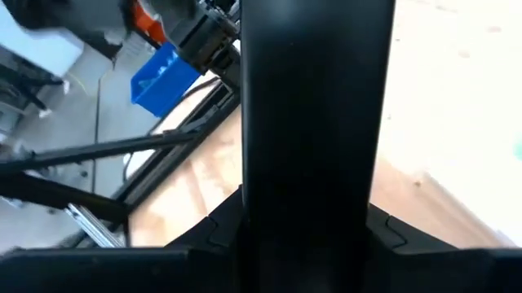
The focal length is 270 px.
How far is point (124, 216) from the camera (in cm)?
52.4
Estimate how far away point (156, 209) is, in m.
0.489
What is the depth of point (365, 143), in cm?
6.4
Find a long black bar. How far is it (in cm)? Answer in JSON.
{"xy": [316, 41], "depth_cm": 5.8}
